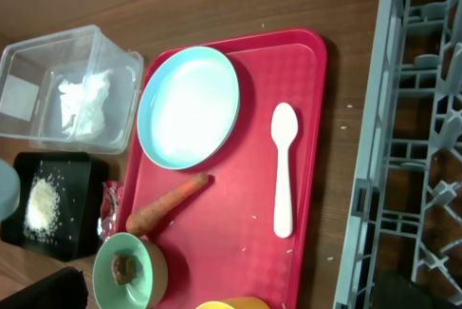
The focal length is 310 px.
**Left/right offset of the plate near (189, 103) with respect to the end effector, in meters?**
0.061 m to the left

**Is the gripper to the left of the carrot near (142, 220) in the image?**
nope

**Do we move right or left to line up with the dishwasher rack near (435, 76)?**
right

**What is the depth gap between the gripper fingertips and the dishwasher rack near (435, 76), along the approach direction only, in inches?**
about 9.3 in

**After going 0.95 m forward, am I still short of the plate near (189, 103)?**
nope

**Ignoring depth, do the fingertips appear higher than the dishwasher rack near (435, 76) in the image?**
nope

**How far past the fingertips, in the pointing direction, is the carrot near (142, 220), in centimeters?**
about 29.1 cm

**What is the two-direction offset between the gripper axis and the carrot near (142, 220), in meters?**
0.121 m to the left / 0.171 m down

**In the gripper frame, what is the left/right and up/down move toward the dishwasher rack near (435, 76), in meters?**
0.201 m to the right / 0.031 m up

